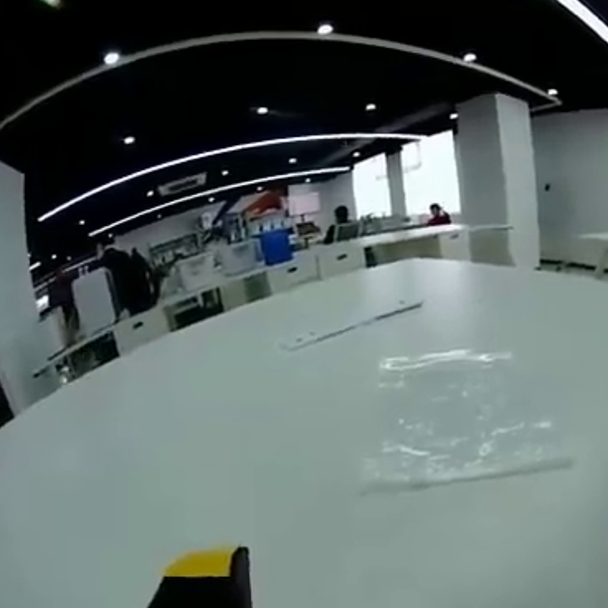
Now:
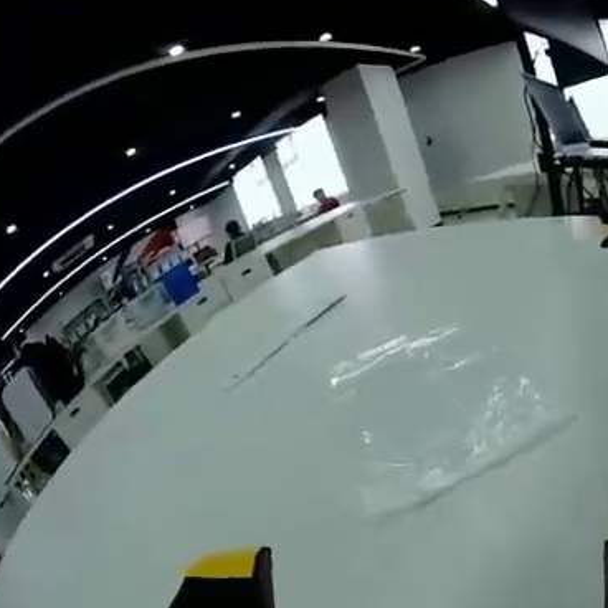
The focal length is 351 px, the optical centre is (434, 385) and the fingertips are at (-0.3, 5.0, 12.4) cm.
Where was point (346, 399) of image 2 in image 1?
[389, 387]
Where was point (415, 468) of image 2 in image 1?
[422, 458]
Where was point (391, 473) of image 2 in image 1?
[397, 455]
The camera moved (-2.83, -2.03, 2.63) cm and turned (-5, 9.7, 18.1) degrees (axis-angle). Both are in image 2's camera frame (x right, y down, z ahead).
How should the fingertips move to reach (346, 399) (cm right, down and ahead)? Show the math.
Match in image 1: (389, 387)
Lens distortion: too large to triangulate
Depth ≈ 37.1 cm
Right of the camera ≈ -9.6 cm
Down from the camera ≈ 1.5 cm
Offset = (right, down, depth) − fingertips = (-9.6, 1.5, 37.1) − (-0.3, 5.0, 12.4) = (-9.3, -3.5, 24.7) cm
Between the fingers? no
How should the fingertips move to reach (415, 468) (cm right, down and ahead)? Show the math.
Match in image 1: (422, 458)
Lens distortion: small
With the camera's turn undone = (422, 458) rotated by (5, -9.7, -18.1) degrees = (382, 437)
Parallax in x = 382 − 415 = -33 px
Pixels from centre = 382 − 434 = -52 px
Depth = (focal length × move right − pixels from centre × move ahead) ÷ parallax = (351 × (-2.83) − (-52) × 2.63) ÷ (-33) = (-993.33 − (-136.76)) ÷ (-33) = -856.57 ÷ (-33) = 26.0 cm
Right of the camera ≈ -1.5 cm
Down from the camera ≈ 6.3 cm
Offset = (right, down, depth) − fingertips = (-1.5, 6.3, 26.0) − (-0.3, 5.0, 12.4) = (-1.2, 1.3, 13.6) cm
Between the fingers? no
